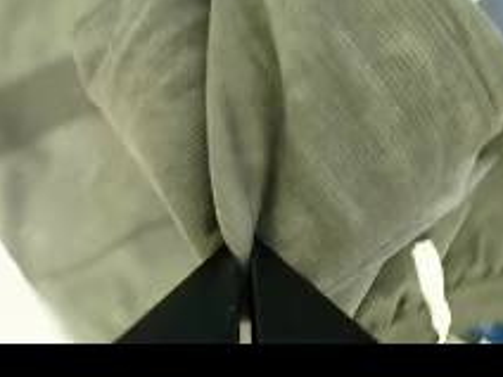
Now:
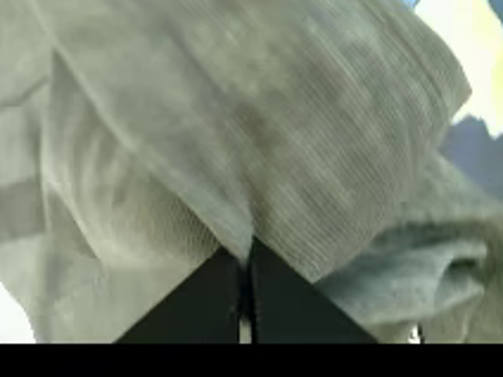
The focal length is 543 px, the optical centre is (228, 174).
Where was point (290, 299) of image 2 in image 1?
on the gripper
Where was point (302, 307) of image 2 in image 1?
on the gripper
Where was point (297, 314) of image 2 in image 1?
on the gripper
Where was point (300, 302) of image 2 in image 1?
on the gripper
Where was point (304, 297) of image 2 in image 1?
on the gripper
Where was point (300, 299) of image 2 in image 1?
on the gripper
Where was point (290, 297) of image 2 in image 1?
on the gripper
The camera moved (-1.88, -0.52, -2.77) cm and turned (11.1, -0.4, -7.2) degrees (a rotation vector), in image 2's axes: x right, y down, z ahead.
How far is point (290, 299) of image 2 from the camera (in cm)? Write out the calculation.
In image 1: it moves with the camera, so can't triangulate
Depth ~ 14.0 cm
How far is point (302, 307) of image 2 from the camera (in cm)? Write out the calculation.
In image 1: it moves with the camera, so can't triangulate
Depth ~ 13.5 cm
